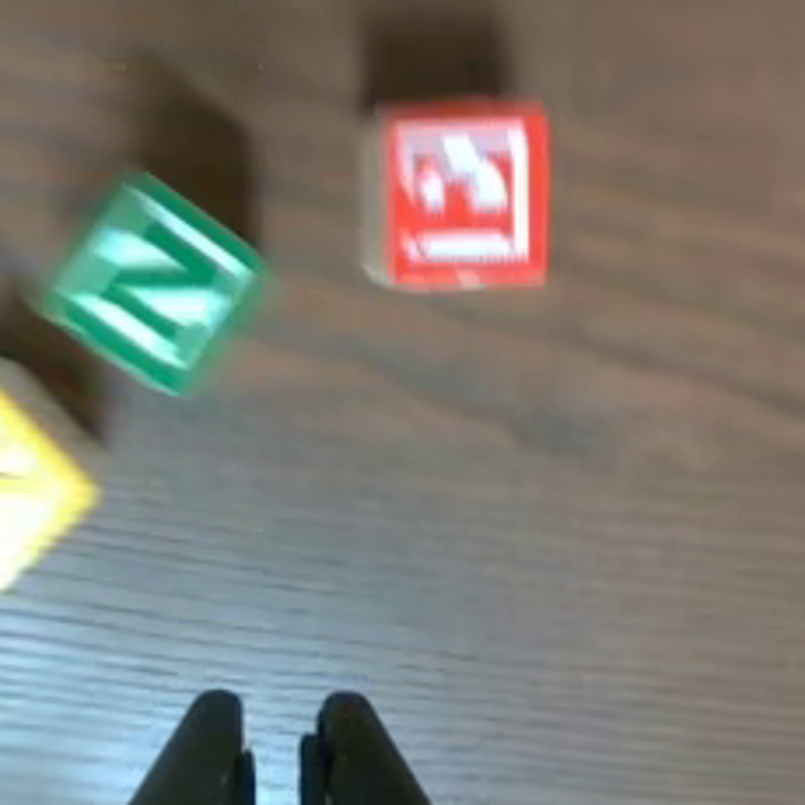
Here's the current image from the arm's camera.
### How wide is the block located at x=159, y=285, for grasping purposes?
31 mm

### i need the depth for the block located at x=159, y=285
200 mm

